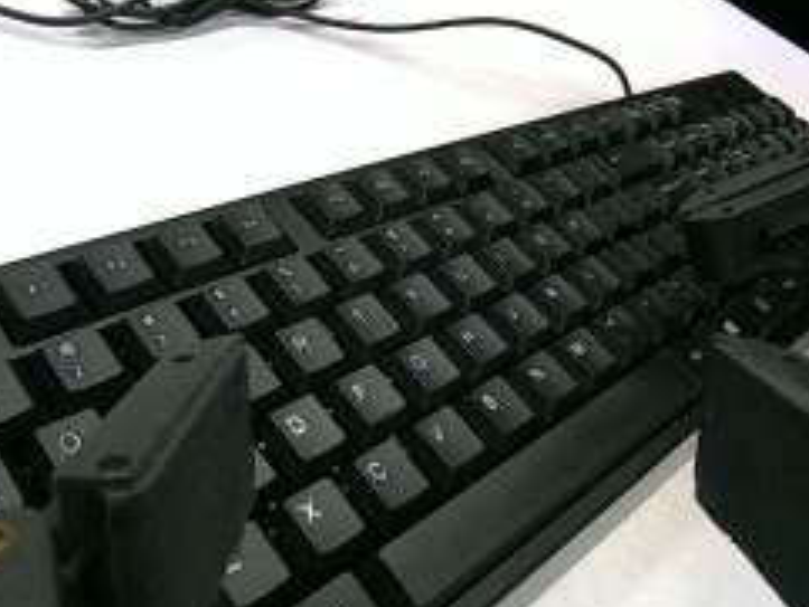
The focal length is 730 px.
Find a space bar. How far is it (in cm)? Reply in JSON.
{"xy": [451, 548], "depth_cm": 15.7}
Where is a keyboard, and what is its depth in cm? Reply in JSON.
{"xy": [461, 296], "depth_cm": 20.8}
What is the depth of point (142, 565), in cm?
6.8
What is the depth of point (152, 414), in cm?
7.7
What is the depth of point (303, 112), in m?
0.28
